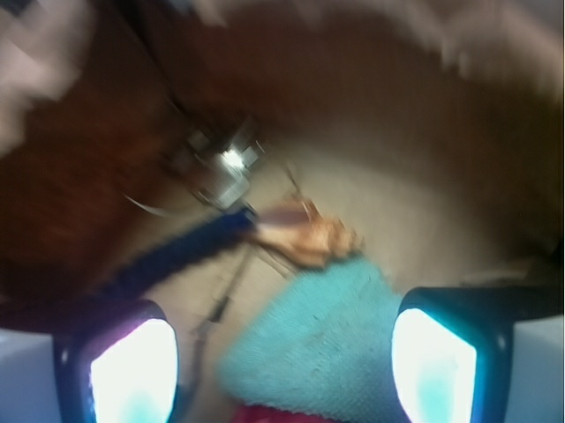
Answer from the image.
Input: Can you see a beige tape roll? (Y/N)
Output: N
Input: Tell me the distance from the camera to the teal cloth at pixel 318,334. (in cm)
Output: 12.7
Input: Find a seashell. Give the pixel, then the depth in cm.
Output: 305,241, 14.6 centimeters
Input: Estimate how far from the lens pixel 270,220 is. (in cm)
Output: 15.5
